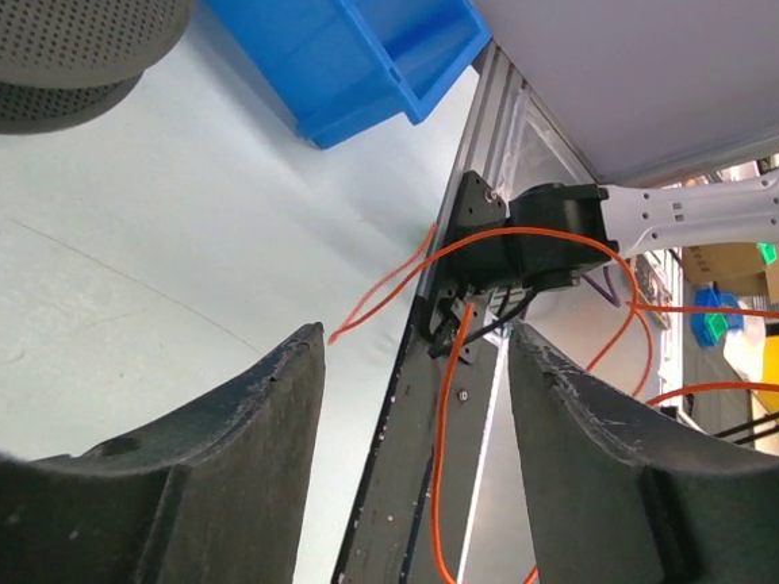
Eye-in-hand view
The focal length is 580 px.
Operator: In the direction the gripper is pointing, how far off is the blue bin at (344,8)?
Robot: 283 millimetres
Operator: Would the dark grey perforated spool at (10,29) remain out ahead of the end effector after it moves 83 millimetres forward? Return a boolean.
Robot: True
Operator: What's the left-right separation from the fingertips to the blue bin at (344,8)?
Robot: 48 millimetres left
